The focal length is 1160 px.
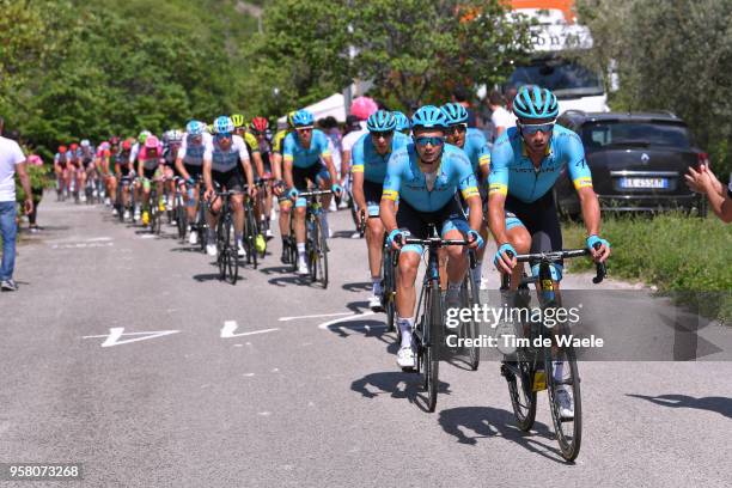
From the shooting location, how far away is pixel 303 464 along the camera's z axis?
638 centimetres

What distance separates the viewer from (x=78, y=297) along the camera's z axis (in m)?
14.6

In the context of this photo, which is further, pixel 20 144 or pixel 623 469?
pixel 20 144

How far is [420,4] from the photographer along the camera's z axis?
29828 mm

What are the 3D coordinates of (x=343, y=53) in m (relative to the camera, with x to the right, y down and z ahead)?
(-0.60, -5.21, 31.75)

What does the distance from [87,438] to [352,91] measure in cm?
3882

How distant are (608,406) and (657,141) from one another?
10588 mm

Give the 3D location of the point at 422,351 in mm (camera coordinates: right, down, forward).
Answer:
(386, 727, 7891)

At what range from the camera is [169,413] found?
779 centimetres

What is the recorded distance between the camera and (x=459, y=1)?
3069cm

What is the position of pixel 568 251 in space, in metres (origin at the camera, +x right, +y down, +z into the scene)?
(1.12, 0.04, 6.43)

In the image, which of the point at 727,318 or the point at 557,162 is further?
the point at 727,318

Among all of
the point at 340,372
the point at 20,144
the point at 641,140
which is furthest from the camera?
the point at 20,144

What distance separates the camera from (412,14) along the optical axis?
30344mm

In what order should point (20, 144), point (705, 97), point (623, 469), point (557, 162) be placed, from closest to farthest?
point (623, 469) → point (557, 162) → point (705, 97) → point (20, 144)

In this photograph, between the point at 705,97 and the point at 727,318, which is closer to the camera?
the point at 727,318

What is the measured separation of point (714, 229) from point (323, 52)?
58.9ft

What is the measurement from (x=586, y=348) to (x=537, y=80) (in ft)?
67.9

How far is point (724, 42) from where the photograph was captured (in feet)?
70.8

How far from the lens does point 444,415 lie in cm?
749

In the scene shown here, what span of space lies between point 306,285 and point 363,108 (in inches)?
405

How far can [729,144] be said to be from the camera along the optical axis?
81.1 ft

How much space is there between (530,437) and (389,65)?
23.8 meters
